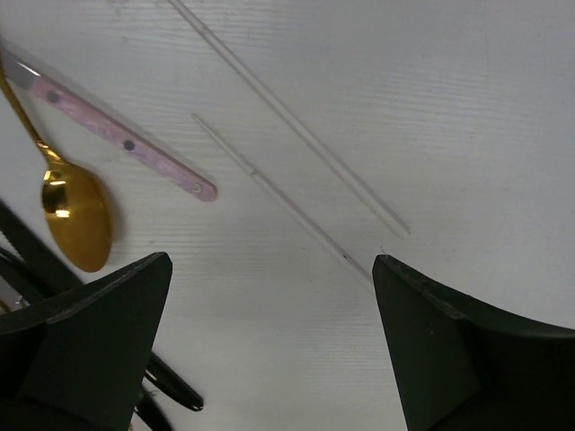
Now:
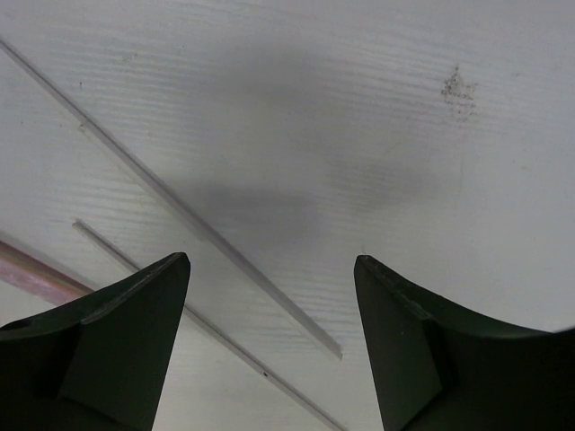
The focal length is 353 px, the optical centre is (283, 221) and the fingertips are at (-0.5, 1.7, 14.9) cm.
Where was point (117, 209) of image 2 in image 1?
[225, 104]
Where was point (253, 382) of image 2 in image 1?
[334, 268]
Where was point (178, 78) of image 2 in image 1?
out of view
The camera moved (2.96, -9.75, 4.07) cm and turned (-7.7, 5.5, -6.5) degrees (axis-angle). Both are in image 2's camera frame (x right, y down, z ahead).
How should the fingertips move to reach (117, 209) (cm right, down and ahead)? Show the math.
Same point in image 1: (225, 104)
Lens distortion: small
With the camera's turn undone = (225, 104) rotated by (7.7, -5.5, 6.5) degrees = (203, 37)
Shift in y = 37 − 209 = -172 px
Pixels from centre = 37 − 221 = -184 px
Depth = (focal length × move down − pixels from centre × move ahead) ÷ shift = (353 × (-9.75) − (-184) × 4.07) ÷ (-172) = (-3441.75 − (-748.88)) ÷ (-172) = -2692.87 ÷ (-172) = 15.7 cm
Right of the camera = (x − centre x) × depth ÷ focal length = (117 − 283) × 15.7 ÷ 353 = -7.4 cm
Down from the camera = (y − centre y) × depth ÷ focal length = (209 − 221) × 15.7 ÷ 353 = -0.5 cm
Offset = (right, down, depth) − fingertips = (-7.4, -0.5, 15.7) − (-0.5, 1.7, 14.9) = (-6.9, -2.2, 0.8) cm
If I closed now, would that point be between the fingertips? no
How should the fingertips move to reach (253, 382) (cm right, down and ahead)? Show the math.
Same point in image 1: (334, 268)
Lens distortion: small
With the camera's turn undone = (334, 268) rotated by (7.7, -5.5, 6.5) degrees = (297, 224)
Shift in y = 224 − 382 = -158 px
Pixels from centre = 224 − 221 = 3 px
Depth = (focal length × move down − pixels from centre × move ahead) ÷ shift = (353 × (-9.75) − 3 × 4.07) ÷ (-158) = (-3441.75 − 12.21) ÷ (-158) = -3453.96 ÷ (-158) = 21.9 cm
Right of the camera ≈ -1.9 cm
Down from the camera ≈ 10.1 cm
Offset = (right, down, depth) − fingertips = (-1.9, 10.1, 21.9) − (-0.5, 1.7, 14.9) = (-1.4, 8.4, 7.0) cm
If I closed now, would that point be between the fingertips? no
